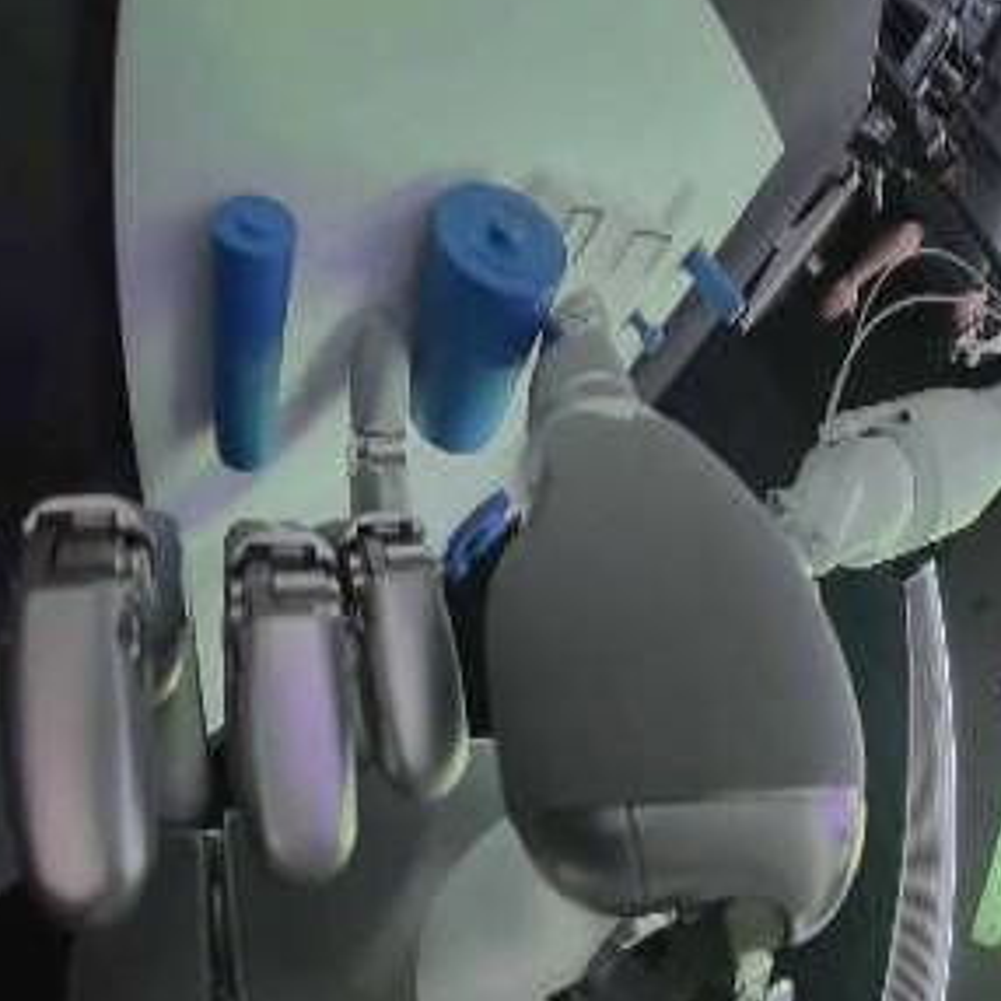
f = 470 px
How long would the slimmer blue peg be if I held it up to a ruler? Taking its longest dimension, the slimmer blue peg measures about 1.9 inches.
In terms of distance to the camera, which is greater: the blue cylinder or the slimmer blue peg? Seen from the camera, of the blue cylinder and the slimmer blue peg the further one is the blue cylinder.
